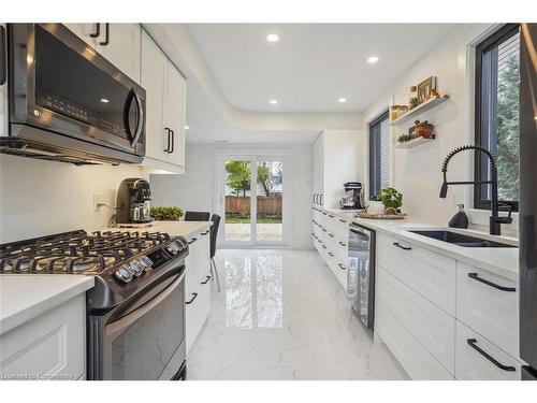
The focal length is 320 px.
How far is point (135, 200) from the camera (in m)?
2.135
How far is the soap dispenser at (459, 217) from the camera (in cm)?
225.2
